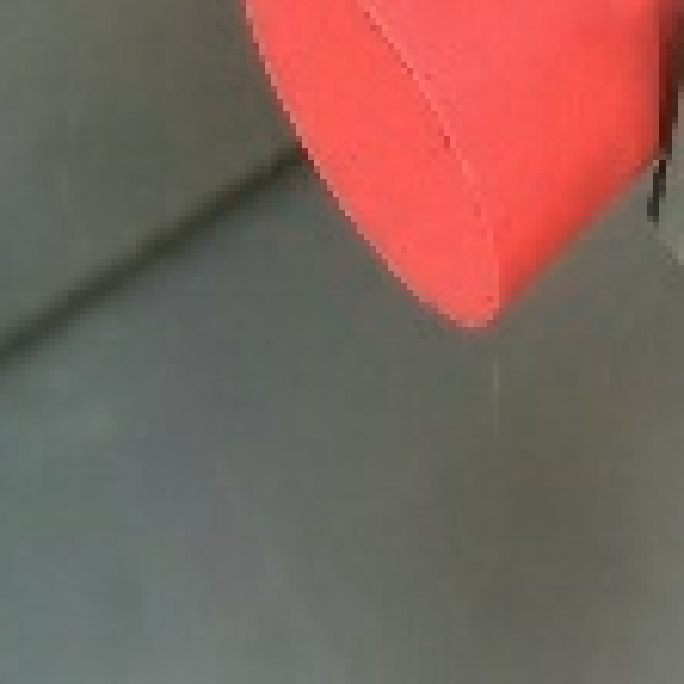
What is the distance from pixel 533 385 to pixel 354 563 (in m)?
0.067

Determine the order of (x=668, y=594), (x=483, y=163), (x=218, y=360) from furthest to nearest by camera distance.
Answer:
(x=218, y=360)
(x=668, y=594)
(x=483, y=163)

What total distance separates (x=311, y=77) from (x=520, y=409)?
16.4 centimetres

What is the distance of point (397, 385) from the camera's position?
0.291m

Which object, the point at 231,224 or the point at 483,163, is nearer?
the point at 483,163

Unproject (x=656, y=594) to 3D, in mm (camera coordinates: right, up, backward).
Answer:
(86, -52, -257)

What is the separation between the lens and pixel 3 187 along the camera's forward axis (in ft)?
0.959

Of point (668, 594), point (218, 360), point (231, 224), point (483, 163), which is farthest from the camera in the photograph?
point (231, 224)

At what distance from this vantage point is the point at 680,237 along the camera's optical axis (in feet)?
0.423

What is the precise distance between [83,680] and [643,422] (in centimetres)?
16.1

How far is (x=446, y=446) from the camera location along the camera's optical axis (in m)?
0.281

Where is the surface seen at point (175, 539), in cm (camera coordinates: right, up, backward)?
(-4.4, -4.0, -27.6)

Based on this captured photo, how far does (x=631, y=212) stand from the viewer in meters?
0.314

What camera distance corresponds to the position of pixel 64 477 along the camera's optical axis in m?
0.287

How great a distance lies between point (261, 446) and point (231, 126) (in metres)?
0.080

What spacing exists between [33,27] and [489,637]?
18.3 cm

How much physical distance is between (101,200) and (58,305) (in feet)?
0.087

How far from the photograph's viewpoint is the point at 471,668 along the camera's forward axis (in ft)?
0.831

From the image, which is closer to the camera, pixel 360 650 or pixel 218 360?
pixel 360 650

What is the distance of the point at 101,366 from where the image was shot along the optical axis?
30.1cm

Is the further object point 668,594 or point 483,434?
point 483,434

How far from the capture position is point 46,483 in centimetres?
28.6

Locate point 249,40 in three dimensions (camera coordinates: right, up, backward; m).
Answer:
(-0.029, 0.073, -0.313)
